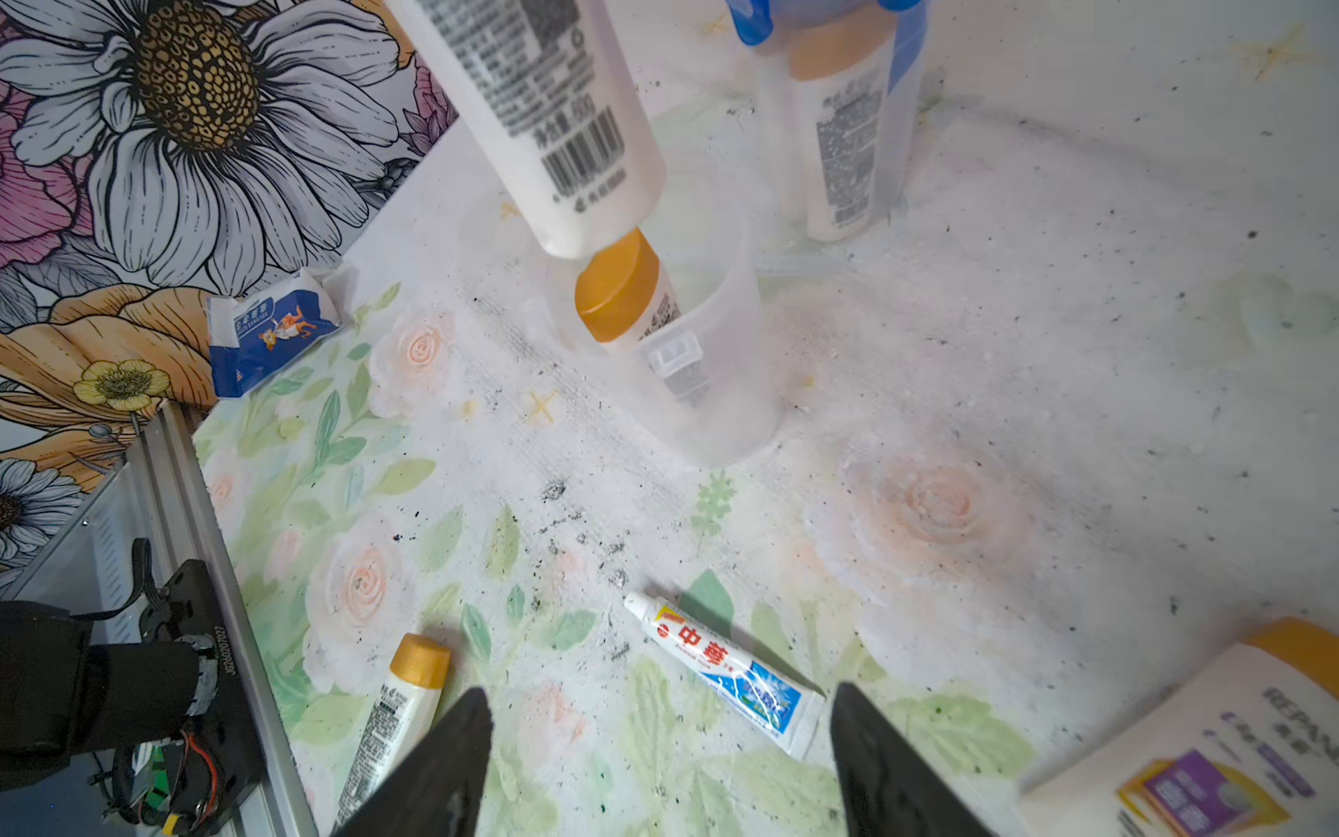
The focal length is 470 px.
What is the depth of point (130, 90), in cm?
37.7
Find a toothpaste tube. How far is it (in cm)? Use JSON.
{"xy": [778, 704], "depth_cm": 21.6}
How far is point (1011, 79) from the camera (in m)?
0.278
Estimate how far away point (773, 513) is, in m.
0.251
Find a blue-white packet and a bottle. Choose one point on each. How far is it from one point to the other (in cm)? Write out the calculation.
Blue-white packet: pixel (267, 326), depth ≈ 41.5 cm
Bottle: pixel (527, 65), depth ≈ 9.2 cm
Difference in the image plane ≈ 32.0 cm
Depth difference = 41.5 - 9.2 = 32.3 cm
Straight-line distance = sqrt(difference in the image plane^2 + depth difference^2) = sqrt(32.0^2 + 32.3^2) = 45.5 cm
